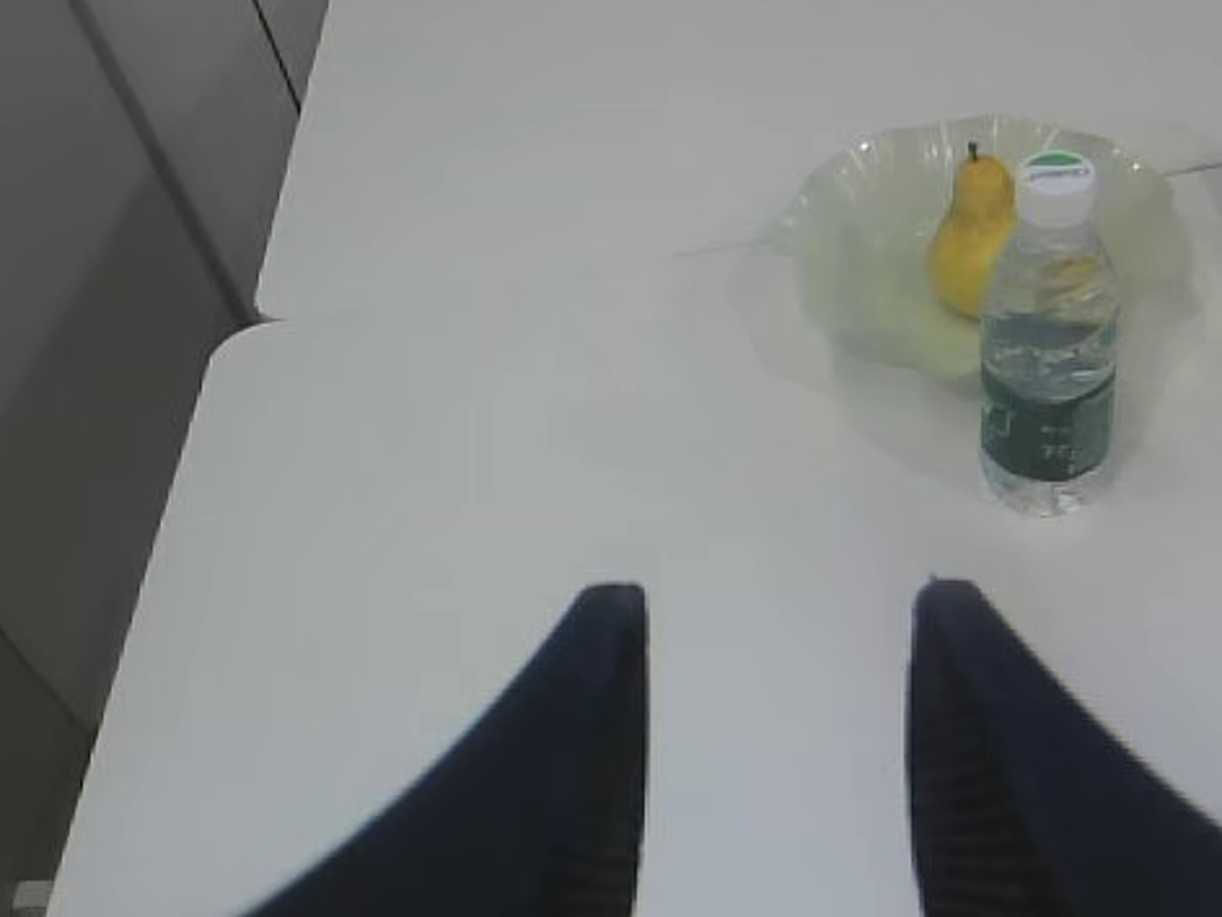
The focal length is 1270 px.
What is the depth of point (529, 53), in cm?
101.1
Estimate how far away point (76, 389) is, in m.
1.255
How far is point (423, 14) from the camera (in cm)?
108.3
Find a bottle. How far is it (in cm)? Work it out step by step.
Location: (1052, 291)
Endpoints: (982, 332), (1117, 332)
Apparent span = 1117 - 982 = 135 px
Physical span ~ 5.6 cm
Depth = focal length * physical span / apparent span = 1270 * 5.6 / 135 = 52.7 cm
